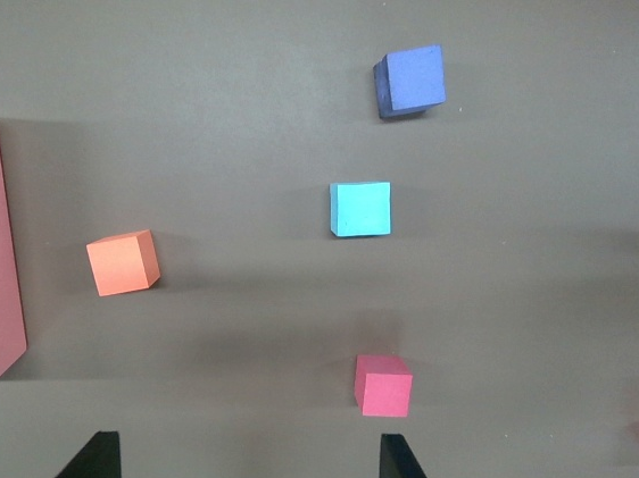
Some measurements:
Which direction and how far sideways to align the fingertips with the top block seen at (408, 76)? No need to be exact. Don't use digits. Right fifteen centimetres
If the hand keeps moving straight where it points, how far until the fingertips are level with the top block seen at (408, 76)? No need to be exact. Don't use digits. Thirty-three centimetres
